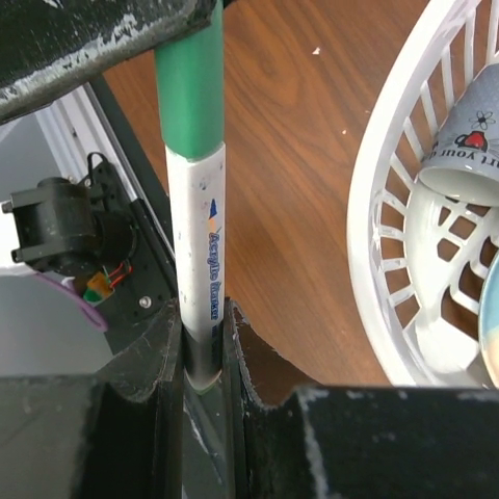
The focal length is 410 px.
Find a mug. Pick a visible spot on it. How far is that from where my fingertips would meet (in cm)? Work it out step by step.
Where the fingertips would meet: at (203, 305), depth ~ 14.9 cm
Mug: at (477, 163), depth ~ 26.9 cm
Forward = object depth - fingertip depth = 26.9 - 14.9 = 12.0 cm
Right of the fingertips ~ 18.1 cm
Down from the fingertips ~ -7.9 cm
Total distance = sqrt(forward**2 + right**2 + down**2) = sqrt(12.0**2 + 18.1**2 + (-7.9)**2) = 23.1 cm
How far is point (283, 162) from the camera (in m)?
0.41
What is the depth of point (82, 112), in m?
0.54
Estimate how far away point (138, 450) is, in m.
0.06
